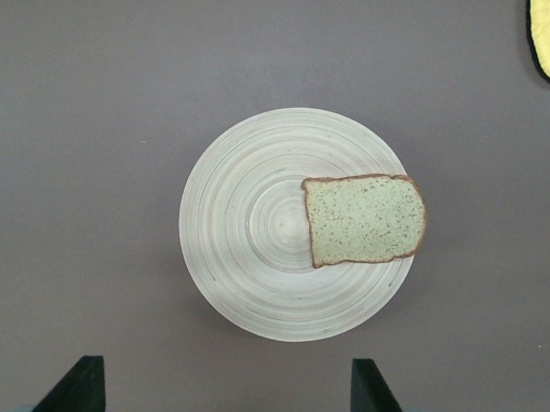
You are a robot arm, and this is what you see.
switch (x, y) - switch not found
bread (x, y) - (363, 221)
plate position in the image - (275, 296)
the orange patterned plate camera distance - can't see any orange patterned plate
